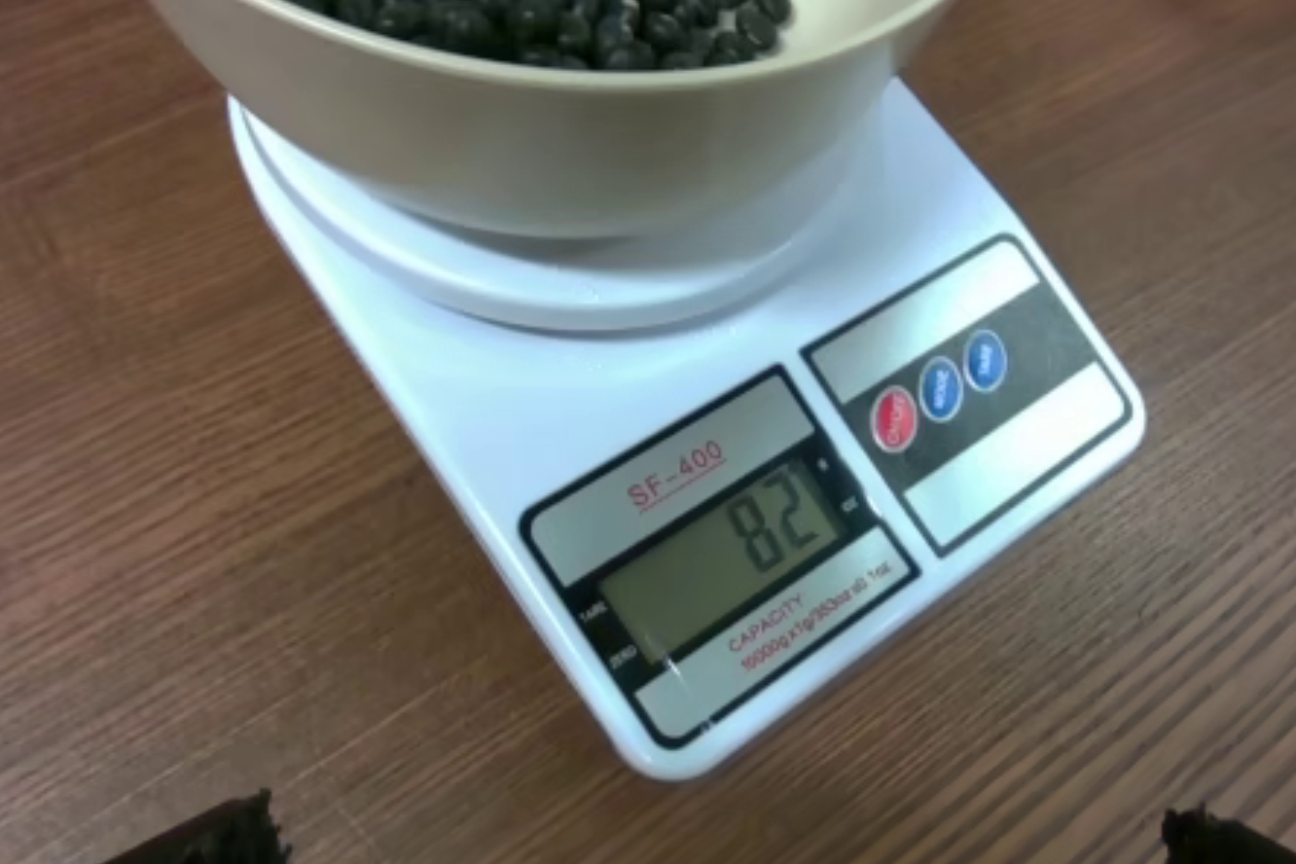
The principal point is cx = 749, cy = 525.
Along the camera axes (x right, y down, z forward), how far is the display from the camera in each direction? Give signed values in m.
(0.004, 0.000, 0.200)
